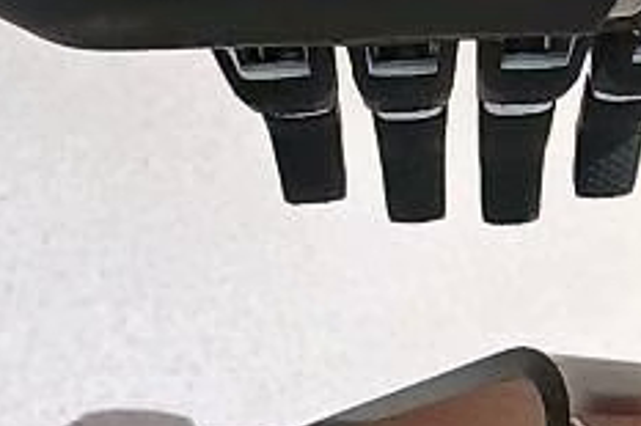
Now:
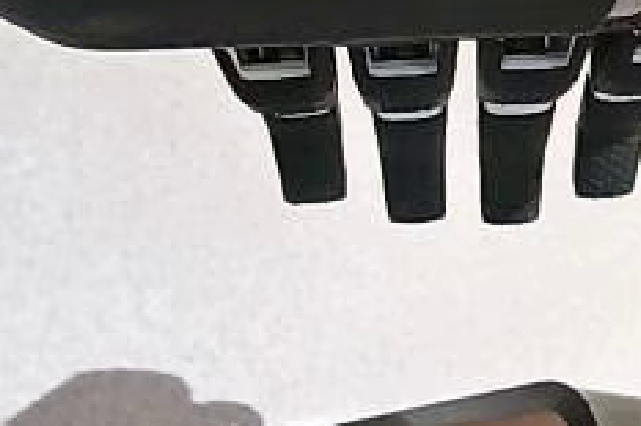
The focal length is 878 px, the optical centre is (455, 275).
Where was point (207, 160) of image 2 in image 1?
[179, 176]
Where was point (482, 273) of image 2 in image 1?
[461, 272]
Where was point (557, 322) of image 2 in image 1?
[538, 316]
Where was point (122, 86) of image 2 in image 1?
[90, 108]
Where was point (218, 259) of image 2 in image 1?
[196, 272]
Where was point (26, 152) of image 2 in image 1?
out of view
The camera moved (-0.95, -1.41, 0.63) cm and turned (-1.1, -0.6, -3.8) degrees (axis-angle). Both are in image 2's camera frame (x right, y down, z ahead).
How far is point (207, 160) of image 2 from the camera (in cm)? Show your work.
Match in image 1: (179, 176)
Lens distortion: small
With the camera's turn undone = (179, 176) rotated by (1.1, 0.6, 3.8) degrees = (196, 141)
Disparity in y = 141 - 160 = -19 px
Pixels from centre = 141 - 275 = -134 px
Depth = (focal length × move down - pixels from centre × move ahead) / disparity = (878 × (-1.41) - (-134) × 0.63) / (-19) = (-1237.98 - (-84.42)) / (-19) = -1153.56 / (-19) = 60.7 cm
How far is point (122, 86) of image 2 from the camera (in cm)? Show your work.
Match in image 1: (90, 108)
Lens distortion: small
With the camera's turn undone = (90, 108) rotated by (1.1, 0.6, 3.8) degrees = (112, 68)
Disparity in y = 68 - 86 = -18 px
Pixels from centre = 68 - 275 = -207 px
Depth = (focal length × move down - pixels from centre × move ahead) / disparity = (878 × (-1.41) - (-207) × 0.63) / (-18) = (-1237.98 - (-130.41)) / (-18) = -1107.57 / (-18) = 61.5 cm
